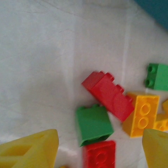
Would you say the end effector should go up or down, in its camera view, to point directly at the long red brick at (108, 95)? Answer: up
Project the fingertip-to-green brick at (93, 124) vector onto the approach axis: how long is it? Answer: roughly 30 mm
